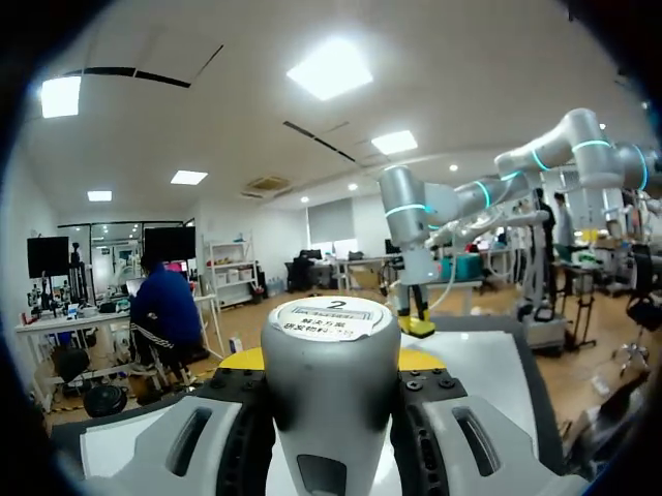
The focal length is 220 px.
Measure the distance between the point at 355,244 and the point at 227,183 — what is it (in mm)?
3422

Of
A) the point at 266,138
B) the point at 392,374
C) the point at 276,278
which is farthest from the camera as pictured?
the point at 276,278

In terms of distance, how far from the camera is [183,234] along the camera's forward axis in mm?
1924

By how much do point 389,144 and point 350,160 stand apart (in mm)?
879

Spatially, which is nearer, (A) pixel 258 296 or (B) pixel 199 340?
(B) pixel 199 340

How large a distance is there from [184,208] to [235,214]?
4.883 ft

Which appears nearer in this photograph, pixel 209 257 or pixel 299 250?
pixel 209 257

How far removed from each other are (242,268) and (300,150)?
306.2cm

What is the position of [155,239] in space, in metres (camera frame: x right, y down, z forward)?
(-1.850, -0.172, 1.675)

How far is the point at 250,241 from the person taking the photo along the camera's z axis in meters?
5.01

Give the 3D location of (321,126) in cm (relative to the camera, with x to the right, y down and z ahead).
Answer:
(-19.8, -167.7, 247.8)

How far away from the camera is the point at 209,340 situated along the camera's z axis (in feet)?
8.35

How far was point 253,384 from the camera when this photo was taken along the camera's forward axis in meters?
0.07

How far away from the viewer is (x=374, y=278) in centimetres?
366.7

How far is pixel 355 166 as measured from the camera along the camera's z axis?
3991mm

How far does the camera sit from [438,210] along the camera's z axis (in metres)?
0.48

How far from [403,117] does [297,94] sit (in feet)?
4.54

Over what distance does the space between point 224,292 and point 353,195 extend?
395.8cm

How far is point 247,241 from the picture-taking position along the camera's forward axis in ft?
16.38

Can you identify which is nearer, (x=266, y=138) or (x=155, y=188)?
(x=266, y=138)

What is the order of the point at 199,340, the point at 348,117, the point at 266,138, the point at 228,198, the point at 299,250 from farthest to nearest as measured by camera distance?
the point at 299,250 > the point at 228,198 > the point at 266,138 > the point at 348,117 > the point at 199,340

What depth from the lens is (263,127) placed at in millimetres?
2283

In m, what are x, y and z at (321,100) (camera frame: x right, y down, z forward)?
(-0.165, -1.677, 1.929)
